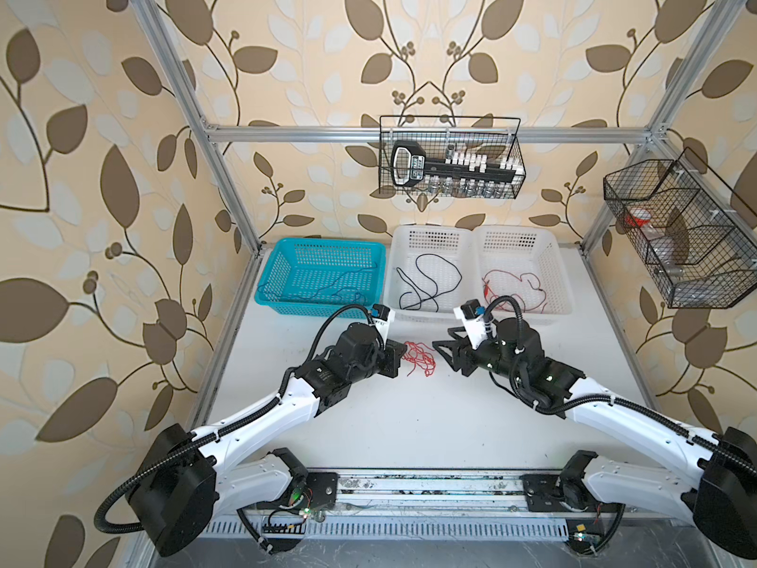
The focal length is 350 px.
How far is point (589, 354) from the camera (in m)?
0.960
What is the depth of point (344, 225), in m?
1.196
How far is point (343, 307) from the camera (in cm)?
75.9
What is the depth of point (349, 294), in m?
1.091
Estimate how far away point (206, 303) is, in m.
0.981
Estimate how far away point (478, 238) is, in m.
1.134
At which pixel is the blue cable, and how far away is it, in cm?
(339, 289), 109.8 cm
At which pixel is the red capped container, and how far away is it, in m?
(639, 217), 0.818 m
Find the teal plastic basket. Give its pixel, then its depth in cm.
(320, 278), 113.7 cm
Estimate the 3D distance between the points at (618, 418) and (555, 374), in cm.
11.2
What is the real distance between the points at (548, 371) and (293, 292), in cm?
78.3
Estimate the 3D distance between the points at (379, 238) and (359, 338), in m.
0.668
